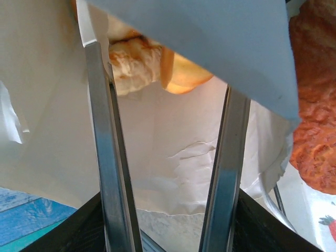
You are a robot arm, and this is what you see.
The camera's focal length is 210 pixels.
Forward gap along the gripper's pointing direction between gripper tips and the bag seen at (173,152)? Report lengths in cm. 14.0 centimetres along the approach axis.
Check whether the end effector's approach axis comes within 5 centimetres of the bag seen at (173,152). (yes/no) no
